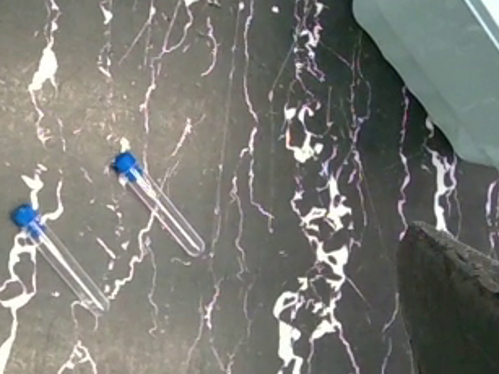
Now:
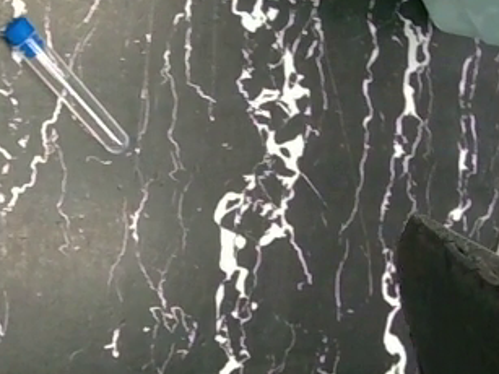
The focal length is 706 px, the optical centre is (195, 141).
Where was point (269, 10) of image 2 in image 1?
[315, 145]
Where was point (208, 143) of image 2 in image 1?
[268, 251]
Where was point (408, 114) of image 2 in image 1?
[440, 230]
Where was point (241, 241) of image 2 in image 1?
[296, 333]
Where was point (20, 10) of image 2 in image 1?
[125, 147]
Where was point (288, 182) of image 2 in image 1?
[336, 285]
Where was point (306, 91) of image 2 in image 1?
[348, 210]
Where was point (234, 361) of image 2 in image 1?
out of view
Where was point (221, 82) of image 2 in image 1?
[278, 201]
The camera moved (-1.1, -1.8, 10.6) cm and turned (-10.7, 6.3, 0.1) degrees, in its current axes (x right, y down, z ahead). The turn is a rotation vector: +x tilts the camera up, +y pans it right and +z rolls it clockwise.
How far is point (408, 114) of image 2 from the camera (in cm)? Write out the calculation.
Same point in image 1: (440, 230)
Lens distortion: small
With the camera's turn undone = (440, 230) rotated by (10.7, -6.3, -0.1) degrees = (355, 96)
Disparity in x = 355 - 408 = -53 px
Pixels from centre = 355 - 195 = 160 px
Depth = (focal length × move right - pixels from centre × move ahead) / disparity = (706 × (-1.1) - 160 × 10.6) / (-53) = (-776.6 - 1696) / (-53) = -2472.6 / (-53) = 46.7 cm
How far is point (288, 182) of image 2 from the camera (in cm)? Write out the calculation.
Same point in image 1: (336, 285)
Lens distortion: small
With the camera's turn undone = (336, 285) rotated by (10.7, -6.3, -0.1) degrees = (255, 150)
Disparity in x = 255 - 288 = -33 px
Pixels from centre = 255 - 195 = 60 px
Depth = (focal length × move right - pixels from centre × move ahead) / disparity = (706 × (-1.1) - 60 × 10.6) / (-33) = (-776.6 - 636) / (-33) = -1412.6 / (-33) = 42.8 cm
